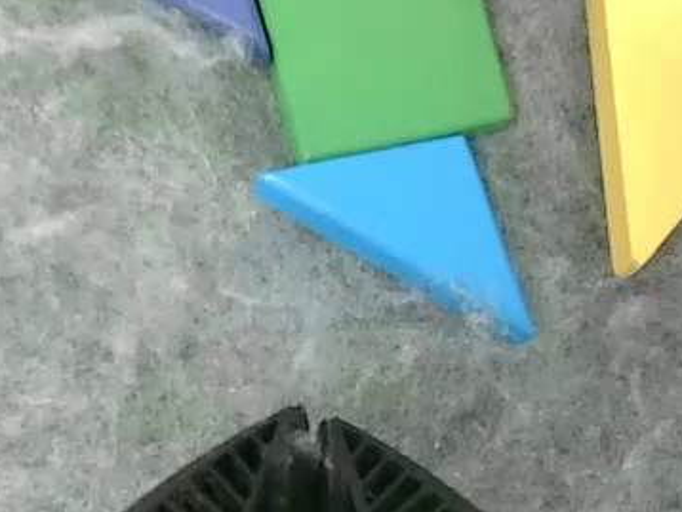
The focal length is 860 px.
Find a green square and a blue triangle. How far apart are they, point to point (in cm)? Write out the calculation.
Green square: pixel (381, 29), depth ≈ 13.2 cm
Blue triangle: pixel (410, 223), depth ≈ 12.9 cm
Offset in the image plane ≈ 3.0 cm
Depth offset = 13.2 - 12.9 = 0.3 cm
Straight-line distance = sqrt(offset in the image plane^2 + depth offset^2) = sqrt(3.0^2 + 0.3^2) = 3.0 cm
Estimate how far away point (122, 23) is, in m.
0.133
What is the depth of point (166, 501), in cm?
10.2
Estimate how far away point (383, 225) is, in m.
0.129
